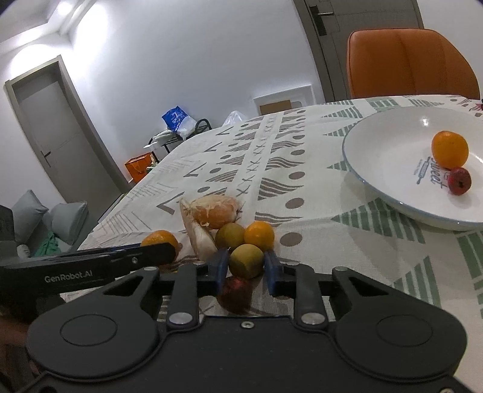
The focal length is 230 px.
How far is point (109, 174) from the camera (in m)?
2.445
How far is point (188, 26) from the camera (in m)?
1.356
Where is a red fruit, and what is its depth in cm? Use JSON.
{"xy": [235, 296], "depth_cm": 14.2}
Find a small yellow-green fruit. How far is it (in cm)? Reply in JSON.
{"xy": [245, 264], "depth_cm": 15.8}
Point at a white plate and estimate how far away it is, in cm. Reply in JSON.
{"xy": [386, 150], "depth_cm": 21.2}
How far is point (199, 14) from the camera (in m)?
1.267
